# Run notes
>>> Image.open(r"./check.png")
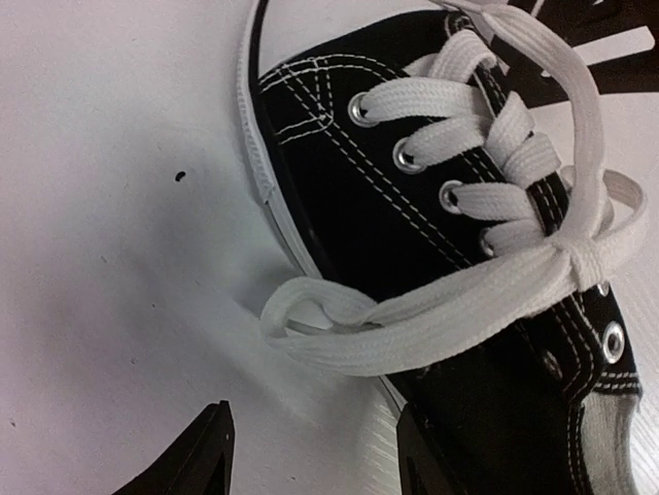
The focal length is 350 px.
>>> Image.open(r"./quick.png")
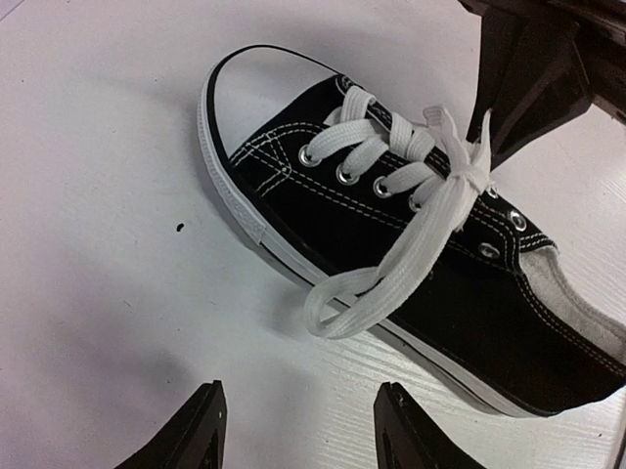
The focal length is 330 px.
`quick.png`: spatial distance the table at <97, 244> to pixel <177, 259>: 46 millimetres.
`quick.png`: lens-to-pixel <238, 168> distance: 137 millimetres.
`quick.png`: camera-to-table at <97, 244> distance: 149 millimetres.
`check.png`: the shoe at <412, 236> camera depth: 87 millimetres.
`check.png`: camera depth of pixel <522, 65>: 93 millimetres.
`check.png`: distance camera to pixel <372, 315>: 81 millimetres.
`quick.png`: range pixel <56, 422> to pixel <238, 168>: 156 millimetres.
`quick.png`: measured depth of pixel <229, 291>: 148 millimetres.
